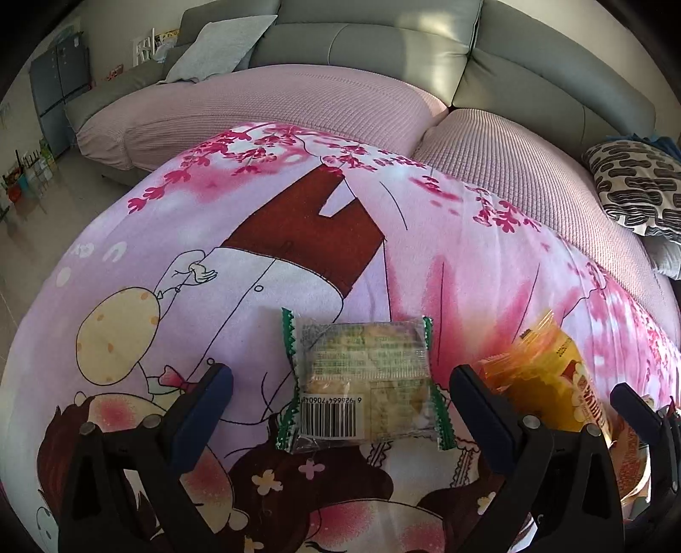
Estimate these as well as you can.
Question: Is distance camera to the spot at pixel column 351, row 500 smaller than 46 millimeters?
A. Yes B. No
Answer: B.

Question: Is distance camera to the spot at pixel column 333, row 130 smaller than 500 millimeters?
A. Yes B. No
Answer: A.

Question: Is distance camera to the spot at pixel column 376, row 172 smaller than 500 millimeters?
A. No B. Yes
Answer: B.

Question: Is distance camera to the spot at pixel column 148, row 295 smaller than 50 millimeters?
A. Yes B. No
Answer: B.

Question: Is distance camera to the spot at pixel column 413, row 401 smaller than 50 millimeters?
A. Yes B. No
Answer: B.

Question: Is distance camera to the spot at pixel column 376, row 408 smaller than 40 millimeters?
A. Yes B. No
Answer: B.

